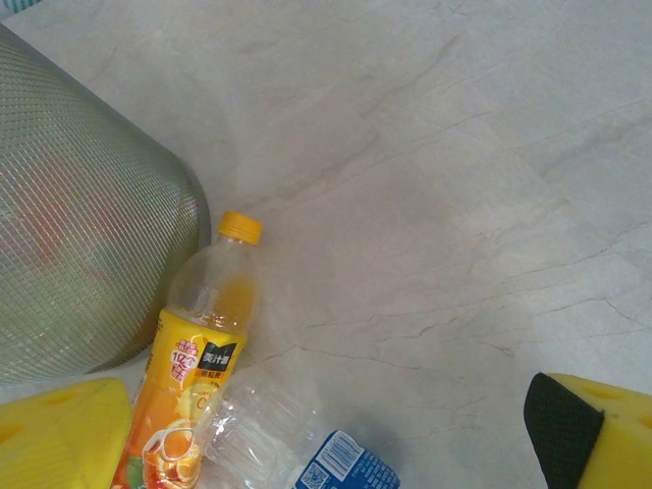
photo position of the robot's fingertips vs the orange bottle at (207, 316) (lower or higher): lower
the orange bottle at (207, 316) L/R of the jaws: left
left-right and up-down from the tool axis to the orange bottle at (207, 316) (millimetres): 77 to the left, 86 down
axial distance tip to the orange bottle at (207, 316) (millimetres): 148
